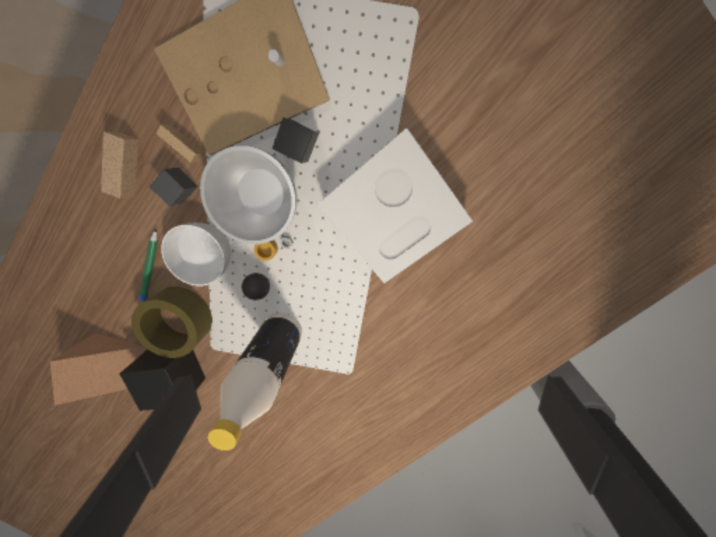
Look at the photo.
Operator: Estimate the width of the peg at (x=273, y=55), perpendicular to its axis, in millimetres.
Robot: 12
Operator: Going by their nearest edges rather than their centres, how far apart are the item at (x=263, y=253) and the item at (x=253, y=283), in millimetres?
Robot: 22
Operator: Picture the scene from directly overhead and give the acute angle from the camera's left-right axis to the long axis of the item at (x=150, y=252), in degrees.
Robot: 67
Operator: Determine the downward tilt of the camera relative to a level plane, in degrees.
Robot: 68
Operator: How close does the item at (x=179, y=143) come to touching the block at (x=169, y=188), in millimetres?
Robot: 27
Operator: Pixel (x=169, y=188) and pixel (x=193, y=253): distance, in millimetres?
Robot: 106
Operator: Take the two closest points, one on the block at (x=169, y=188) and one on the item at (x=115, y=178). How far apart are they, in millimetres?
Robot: 42
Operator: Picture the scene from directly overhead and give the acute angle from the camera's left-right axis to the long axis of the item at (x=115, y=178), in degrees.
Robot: 70
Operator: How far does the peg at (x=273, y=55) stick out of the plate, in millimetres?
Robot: 24
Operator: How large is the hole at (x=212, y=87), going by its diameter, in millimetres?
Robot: 14
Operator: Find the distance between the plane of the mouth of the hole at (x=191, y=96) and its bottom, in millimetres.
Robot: 5
